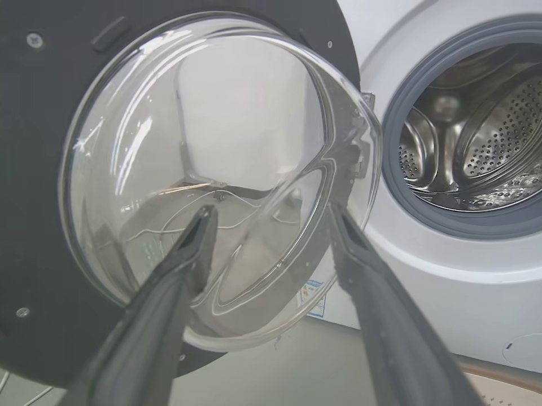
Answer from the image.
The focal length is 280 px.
### What's the depth of the point at <381, 20> in this frame? (Unit: centimeters) Digits only.
37.3

### depth of the point at <440, 235>
(Unit: centimeters) Digits only.
49.9

### From this vantage point, how far off is the point at <392, 227>? (Unit: centimeters) Digits only.
52.4

